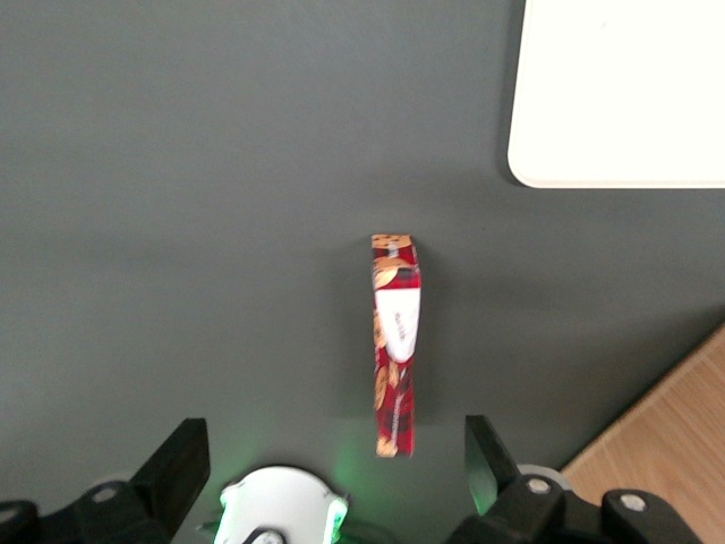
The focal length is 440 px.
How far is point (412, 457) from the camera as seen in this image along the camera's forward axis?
61.5 cm

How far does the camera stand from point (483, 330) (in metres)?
0.51

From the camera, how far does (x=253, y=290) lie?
0.51 metres

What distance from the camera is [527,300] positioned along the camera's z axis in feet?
1.61

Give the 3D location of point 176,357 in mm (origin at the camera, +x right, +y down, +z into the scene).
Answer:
(-242, 101, 558)

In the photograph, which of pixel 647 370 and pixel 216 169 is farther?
pixel 647 370

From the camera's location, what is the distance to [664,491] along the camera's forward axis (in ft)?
1.48

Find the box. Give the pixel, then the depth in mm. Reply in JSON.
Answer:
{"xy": [395, 340], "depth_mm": 424}

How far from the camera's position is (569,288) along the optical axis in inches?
18.88

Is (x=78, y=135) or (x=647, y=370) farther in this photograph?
(x=647, y=370)

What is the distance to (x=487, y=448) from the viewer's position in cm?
12.1

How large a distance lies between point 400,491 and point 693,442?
37.9 cm

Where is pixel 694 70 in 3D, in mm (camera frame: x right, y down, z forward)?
(283, -178, 377)

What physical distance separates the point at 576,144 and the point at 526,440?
38.6cm

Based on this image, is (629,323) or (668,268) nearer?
(668,268)

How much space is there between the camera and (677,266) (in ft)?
1.51

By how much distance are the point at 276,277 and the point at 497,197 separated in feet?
0.83

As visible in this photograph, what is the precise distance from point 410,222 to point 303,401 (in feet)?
0.93
